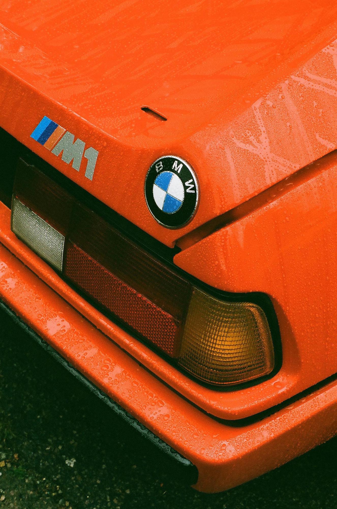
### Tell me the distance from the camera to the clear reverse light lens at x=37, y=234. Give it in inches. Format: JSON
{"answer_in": 39.8}

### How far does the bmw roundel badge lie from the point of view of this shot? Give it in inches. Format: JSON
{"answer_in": 33.2}

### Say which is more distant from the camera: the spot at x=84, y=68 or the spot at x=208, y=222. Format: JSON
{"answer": "spot at x=84, y=68"}

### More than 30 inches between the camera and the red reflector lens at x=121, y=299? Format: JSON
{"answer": true}

